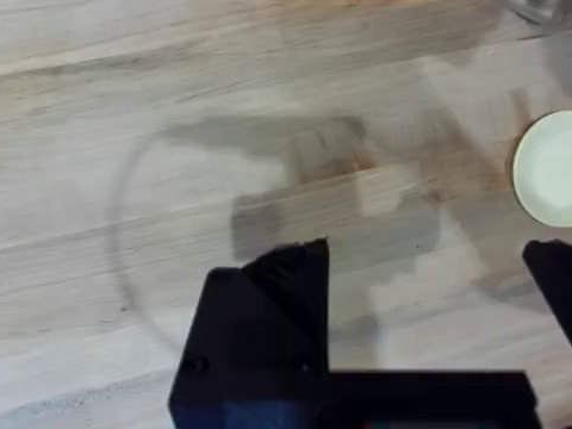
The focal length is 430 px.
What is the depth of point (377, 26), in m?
0.393
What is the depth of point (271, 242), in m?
0.400
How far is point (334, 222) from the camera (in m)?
0.406
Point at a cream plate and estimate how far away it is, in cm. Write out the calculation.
Location: (566, 162)
Opposite edges: (566, 111), (566, 227)
Span in pixels = 227 - 111 = 116 px
Actual span ≈ 11.4 cm
Depth = focal length * actual span / span in pixels = 430 * 11.4 / 116 = 42.3 cm
